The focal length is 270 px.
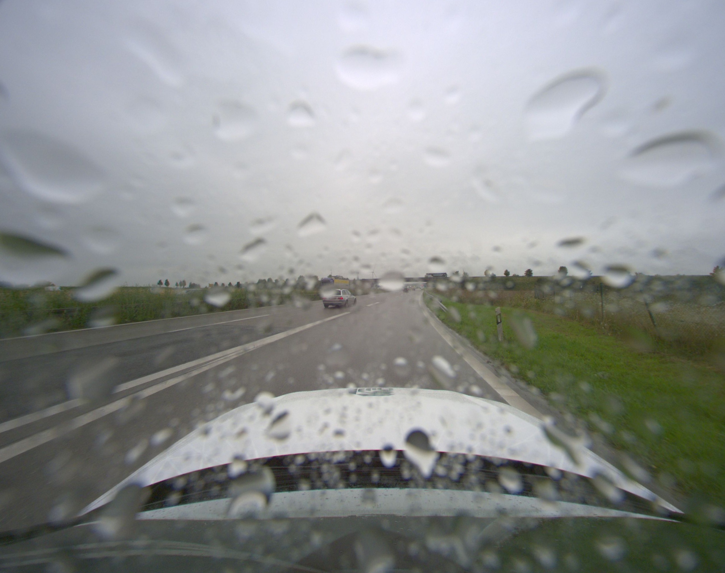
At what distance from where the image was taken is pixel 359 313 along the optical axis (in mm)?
15574

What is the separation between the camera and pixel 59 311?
982 cm

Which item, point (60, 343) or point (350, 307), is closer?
point (60, 343)

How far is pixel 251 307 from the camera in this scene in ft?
66.5

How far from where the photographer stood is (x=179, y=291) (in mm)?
15985

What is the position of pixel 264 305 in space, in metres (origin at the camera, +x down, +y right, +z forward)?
(1.65, -8.47, 22.25)

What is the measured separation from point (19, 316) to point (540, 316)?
2134 cm

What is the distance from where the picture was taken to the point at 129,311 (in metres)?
12.0

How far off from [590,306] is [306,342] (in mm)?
12131

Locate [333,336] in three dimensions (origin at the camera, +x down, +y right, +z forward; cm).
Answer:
(155, -103, 820)

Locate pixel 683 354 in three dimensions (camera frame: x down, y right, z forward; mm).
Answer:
(1611, 7446, 6398)

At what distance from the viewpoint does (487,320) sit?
12344 millimetres

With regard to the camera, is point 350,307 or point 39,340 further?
point 350,307

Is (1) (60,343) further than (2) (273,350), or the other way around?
(1) (60,343)

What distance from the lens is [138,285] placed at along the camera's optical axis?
1394 centimetres

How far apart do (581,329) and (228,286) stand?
20.8 metres

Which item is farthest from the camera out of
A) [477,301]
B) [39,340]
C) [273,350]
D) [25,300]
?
[477,301]

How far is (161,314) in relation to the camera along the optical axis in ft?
43.7

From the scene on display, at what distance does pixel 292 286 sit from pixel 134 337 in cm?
2280

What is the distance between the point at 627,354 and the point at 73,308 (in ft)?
59.3

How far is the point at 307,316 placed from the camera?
14.0 m

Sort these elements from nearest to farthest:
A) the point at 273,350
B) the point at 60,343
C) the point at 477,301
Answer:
the point at 273,350, the point at 60,343, the point at 477,301

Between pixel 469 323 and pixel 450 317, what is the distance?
178 cm
